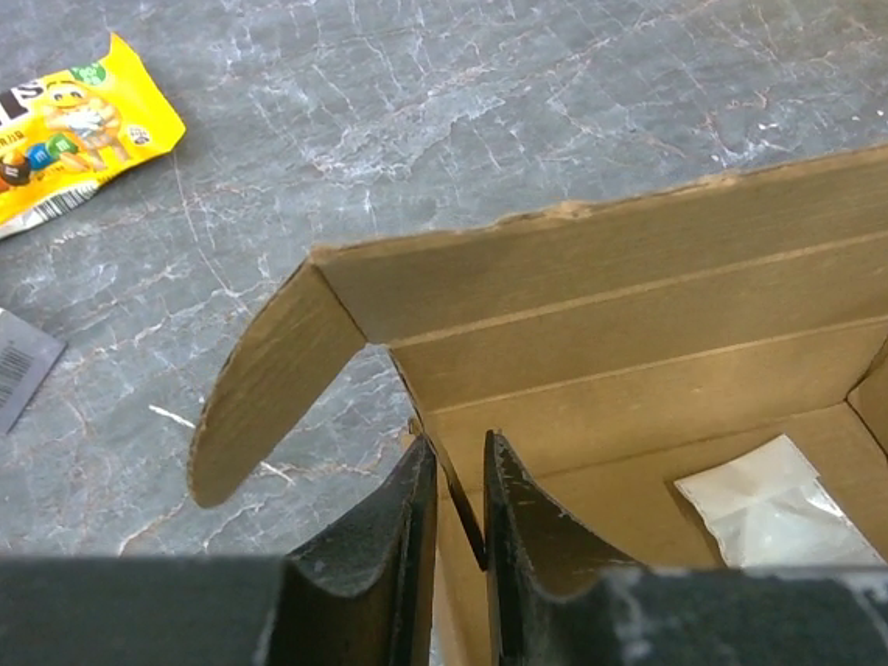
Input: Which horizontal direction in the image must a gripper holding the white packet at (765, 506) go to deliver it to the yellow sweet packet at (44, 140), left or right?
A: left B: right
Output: A
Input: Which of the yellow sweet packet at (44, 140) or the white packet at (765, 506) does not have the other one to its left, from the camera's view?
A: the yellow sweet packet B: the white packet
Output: A
